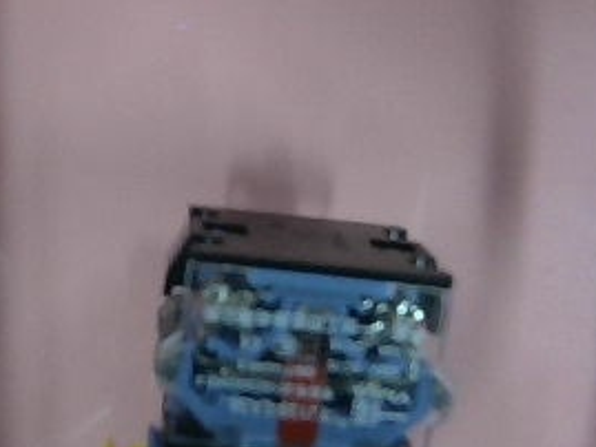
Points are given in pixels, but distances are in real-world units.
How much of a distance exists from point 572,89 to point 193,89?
5.7 centimetres

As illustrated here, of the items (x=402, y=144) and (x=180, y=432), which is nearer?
(x=180, y=432)

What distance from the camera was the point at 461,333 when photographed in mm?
172

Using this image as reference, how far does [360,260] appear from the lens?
0.137 m

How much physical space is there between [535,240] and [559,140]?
0.054 ft

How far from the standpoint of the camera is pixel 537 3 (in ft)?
0.515

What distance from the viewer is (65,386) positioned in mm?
167

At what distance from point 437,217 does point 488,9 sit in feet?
0.107

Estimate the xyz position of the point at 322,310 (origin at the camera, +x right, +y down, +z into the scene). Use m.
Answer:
(0.003, 0.011, 0.133)

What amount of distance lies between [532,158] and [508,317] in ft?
0.088

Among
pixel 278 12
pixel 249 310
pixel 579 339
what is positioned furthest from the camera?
pixel 579 339

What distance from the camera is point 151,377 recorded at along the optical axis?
0.552 ft

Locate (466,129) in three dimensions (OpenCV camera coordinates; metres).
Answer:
(0.025, -0.014, 0.161)

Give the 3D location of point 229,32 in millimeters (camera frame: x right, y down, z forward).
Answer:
(-10, -29, 153)

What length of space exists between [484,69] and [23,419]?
3.64 inches

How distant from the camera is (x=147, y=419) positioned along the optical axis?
6.70 inches

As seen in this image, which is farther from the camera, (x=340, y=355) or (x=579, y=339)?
(x=579, y=339)

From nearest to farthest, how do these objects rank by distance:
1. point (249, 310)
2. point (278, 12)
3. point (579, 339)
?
point (249, 310) < point (278, 12) < point (579, 339)

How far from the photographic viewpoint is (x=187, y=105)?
15.5 cm

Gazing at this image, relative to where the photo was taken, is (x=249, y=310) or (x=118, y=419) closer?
(x=249, y=310)

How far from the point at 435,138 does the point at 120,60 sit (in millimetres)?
49

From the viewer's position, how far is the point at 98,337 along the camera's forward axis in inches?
6.50

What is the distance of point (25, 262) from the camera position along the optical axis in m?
0.159
